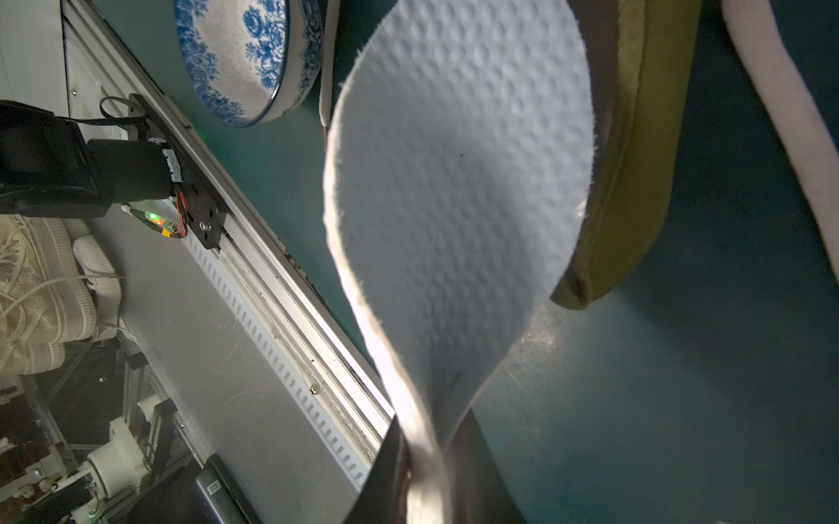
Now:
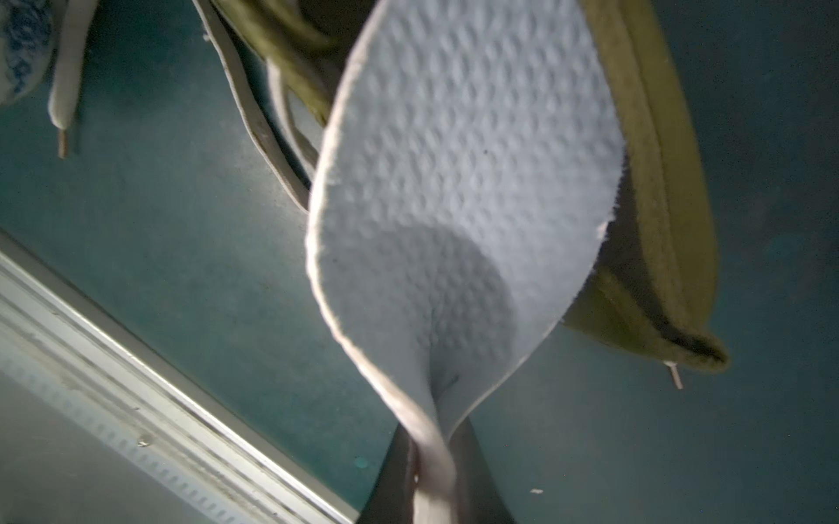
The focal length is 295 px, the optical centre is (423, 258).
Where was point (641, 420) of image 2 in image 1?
out of view
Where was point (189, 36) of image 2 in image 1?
hidden
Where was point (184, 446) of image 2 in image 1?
[339, 400]
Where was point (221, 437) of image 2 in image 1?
[368, 395]
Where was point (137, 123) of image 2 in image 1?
hidden
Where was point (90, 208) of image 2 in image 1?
[312, 197]
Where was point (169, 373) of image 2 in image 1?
[339, 330]
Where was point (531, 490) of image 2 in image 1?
[715, 522]
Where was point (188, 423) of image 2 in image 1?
[346, 377]
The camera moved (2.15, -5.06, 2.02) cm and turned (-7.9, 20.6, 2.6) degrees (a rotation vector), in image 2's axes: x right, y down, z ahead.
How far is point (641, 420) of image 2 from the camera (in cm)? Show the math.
Same point in image 1: out of view, so can't triangulate
Estimated depth ≈ 17.8 cm
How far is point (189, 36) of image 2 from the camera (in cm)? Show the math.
Same point in image 1: hidden, so can't triangulate
Estimated depth ≈ 14.3 cm
